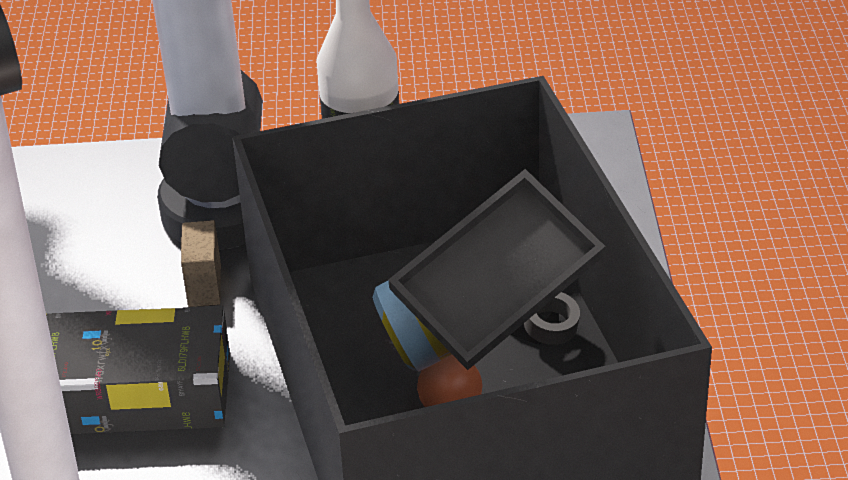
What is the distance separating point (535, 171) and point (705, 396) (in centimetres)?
39.7

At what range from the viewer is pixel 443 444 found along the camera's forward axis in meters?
1.391

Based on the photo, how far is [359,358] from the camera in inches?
65.39

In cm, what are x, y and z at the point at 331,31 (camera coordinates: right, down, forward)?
(-8.6, -19.4, 168.8)

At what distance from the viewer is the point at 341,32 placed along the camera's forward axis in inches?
66.01

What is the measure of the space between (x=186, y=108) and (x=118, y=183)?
20.2cm

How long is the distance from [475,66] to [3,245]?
263.7 cm

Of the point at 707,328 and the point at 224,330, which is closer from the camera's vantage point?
the point at 224,330

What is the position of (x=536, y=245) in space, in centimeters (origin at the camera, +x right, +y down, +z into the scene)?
(9.5, 0.5, 153.0)

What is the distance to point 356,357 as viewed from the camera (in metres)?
1.662

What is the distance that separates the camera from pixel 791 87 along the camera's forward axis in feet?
11.504

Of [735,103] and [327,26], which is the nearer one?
[735,103]

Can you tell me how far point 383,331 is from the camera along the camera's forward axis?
168.8 centimetres

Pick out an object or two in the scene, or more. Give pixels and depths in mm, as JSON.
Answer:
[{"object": "tray", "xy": [496, 268], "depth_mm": 1522}, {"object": "box", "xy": [200, 263], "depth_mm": 1697}]

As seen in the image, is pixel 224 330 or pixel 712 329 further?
pixel 712 329

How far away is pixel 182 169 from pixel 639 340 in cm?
47.9

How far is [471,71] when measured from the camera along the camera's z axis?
359.0 cm

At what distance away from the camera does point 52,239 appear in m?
1.818
